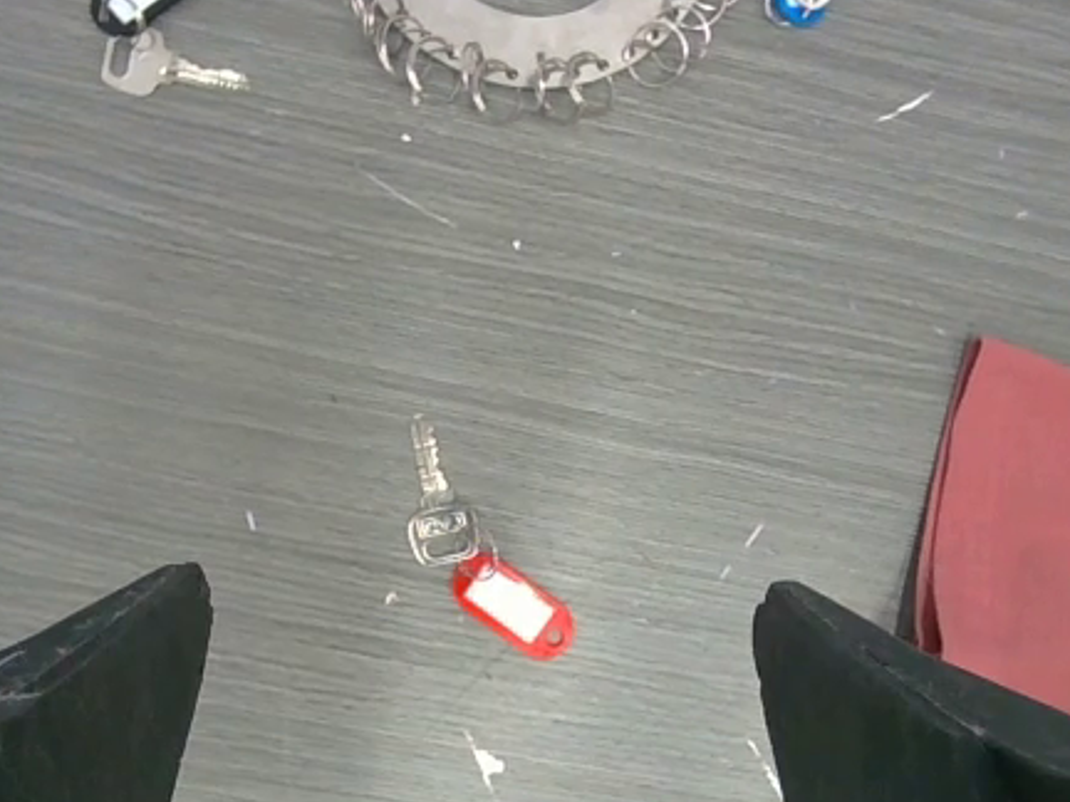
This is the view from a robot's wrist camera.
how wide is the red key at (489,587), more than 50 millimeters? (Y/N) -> N.
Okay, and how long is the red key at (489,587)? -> 49 millimeters.
